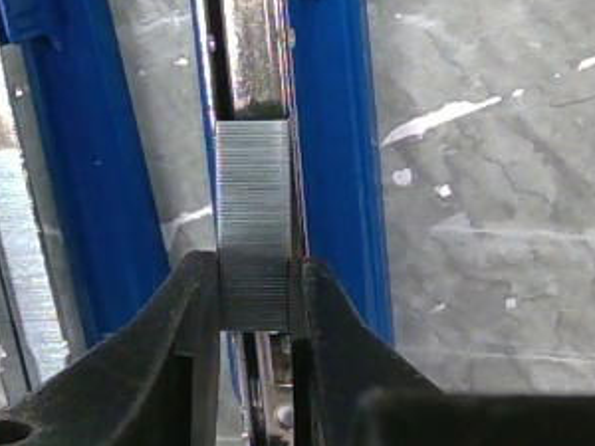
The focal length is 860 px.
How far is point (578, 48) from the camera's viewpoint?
0.536ft

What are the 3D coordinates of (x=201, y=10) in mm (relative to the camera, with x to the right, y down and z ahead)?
(-17, -37, 146)

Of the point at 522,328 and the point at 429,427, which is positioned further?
the point at 522,328

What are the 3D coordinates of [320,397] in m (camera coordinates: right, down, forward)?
(0.002, 0.017, 0.084)

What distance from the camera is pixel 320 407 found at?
8.1 cm

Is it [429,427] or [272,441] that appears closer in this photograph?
[429,427]

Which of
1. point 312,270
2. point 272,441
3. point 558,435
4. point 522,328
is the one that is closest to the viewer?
point 558,435

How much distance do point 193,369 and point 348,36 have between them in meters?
0.086

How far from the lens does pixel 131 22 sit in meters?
0.178

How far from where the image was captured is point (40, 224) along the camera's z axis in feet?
0.552

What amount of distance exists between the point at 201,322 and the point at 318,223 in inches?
2.42

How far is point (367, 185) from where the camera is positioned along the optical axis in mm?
173

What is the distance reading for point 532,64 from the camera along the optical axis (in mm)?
166

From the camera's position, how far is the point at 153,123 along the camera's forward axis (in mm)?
186

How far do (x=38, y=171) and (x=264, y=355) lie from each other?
5.6 centimetres

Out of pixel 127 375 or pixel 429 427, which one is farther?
pixel 127 375

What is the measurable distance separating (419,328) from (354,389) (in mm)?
107

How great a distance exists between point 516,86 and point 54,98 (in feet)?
0.303

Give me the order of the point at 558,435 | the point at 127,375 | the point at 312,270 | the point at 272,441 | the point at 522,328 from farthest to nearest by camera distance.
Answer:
the point at 522,328, the point at 272,441, the point at 312,270, the point at 127,375, the point at 558,435

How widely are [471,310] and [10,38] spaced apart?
0.358 ft

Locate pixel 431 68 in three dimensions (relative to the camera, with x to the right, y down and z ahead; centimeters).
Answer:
(2.7, -3.1, 17.0)

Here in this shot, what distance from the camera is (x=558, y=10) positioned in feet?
0.530

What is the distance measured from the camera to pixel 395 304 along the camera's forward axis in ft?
0.625
